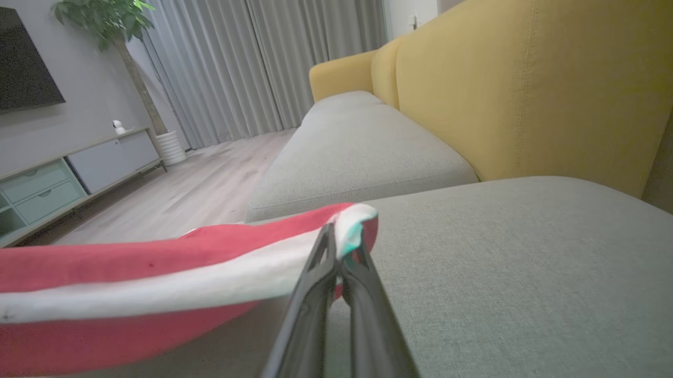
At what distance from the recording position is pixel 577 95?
41.5cm

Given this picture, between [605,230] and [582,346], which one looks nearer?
[582,346]

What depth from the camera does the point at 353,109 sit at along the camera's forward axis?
4.648ft

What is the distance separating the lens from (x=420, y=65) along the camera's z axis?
0.934 metres

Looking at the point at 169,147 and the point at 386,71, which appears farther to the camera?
the point at 169,147

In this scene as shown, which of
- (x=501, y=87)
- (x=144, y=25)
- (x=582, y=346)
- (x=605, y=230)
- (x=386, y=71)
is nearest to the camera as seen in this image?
(x=582, y=346)

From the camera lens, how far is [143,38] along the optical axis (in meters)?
3.146

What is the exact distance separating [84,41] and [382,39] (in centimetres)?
317.4

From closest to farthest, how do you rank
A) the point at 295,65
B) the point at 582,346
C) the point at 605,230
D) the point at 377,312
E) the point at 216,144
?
the point at 377,312, the point at 582,346, the point at 605,230, the point at 295,65, the point at 216,144

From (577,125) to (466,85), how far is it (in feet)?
0.798

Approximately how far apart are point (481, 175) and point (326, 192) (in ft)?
1.155

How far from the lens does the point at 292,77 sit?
3399mm

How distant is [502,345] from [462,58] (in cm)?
64.0

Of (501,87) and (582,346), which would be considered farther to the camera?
(501,87)

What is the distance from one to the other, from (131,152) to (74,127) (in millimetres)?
494

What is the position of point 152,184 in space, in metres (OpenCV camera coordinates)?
(-1.779, -0.247, 2.470)

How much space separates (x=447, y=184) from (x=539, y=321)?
0.406m

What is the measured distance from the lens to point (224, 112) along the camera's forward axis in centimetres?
359.7

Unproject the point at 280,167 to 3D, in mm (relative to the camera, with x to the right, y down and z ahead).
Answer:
(-164, -124, 751)

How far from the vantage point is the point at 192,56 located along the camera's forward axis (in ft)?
10.735

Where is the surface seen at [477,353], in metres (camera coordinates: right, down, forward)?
(0.097, 0.099, 0.176)

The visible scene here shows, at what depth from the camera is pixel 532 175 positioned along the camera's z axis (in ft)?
1.615

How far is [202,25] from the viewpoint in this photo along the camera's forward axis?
312.3 centimetres
